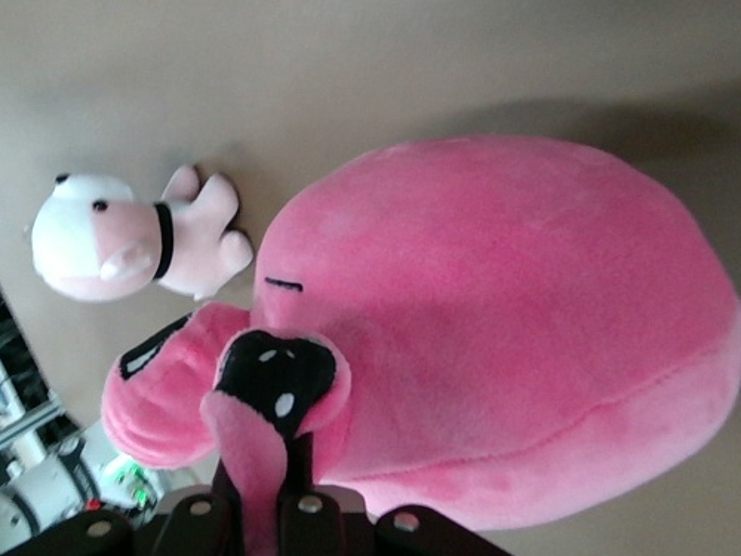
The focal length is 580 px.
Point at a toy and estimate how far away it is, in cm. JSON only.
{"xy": [101, 243], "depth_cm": 45.8}
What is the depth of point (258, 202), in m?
0.52
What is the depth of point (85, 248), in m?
0.46
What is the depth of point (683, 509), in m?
0.34
